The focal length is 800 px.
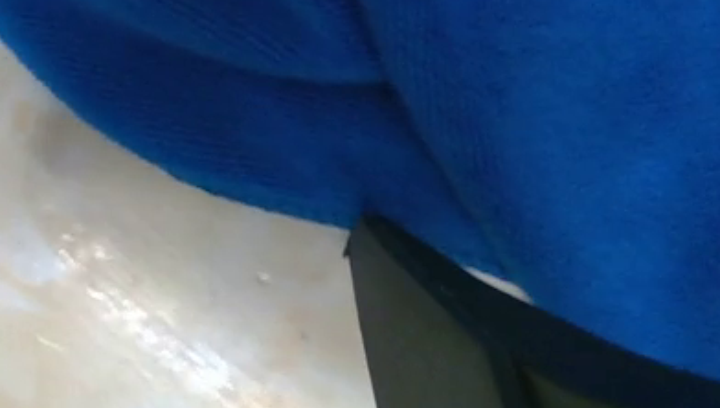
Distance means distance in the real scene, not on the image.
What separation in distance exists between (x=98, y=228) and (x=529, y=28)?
0.091 meters

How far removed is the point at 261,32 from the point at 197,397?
0.086m

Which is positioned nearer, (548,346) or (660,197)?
(548,346)

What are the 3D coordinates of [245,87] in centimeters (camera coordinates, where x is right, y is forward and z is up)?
(-2.0, 13.8, 2.0)

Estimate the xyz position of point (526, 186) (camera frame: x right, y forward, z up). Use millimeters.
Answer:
(26, 136, 3)

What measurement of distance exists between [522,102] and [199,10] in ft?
0.173

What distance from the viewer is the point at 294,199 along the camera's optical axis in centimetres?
14.9

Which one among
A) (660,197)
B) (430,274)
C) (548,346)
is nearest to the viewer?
(548,346)

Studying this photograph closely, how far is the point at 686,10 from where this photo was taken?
0.127 m

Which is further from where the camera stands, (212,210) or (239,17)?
(212,210)

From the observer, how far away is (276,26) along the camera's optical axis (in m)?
0.126

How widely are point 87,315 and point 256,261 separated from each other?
0.040m

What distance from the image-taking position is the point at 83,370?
0.172m

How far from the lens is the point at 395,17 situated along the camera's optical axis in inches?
4.87

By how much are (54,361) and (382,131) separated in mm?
92

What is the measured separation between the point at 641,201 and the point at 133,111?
85mm

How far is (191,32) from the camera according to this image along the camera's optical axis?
12.5cm

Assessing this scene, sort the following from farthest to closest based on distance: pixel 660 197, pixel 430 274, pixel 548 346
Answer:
pixel 660 197 → pixel 430 274 → pixel 548 346

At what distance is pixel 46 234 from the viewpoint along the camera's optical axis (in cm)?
16.0

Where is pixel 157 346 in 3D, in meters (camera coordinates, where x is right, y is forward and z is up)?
(-0.043, 0.169, -0.031)

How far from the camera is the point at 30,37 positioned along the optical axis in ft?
0.414

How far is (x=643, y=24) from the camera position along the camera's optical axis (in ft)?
0.417
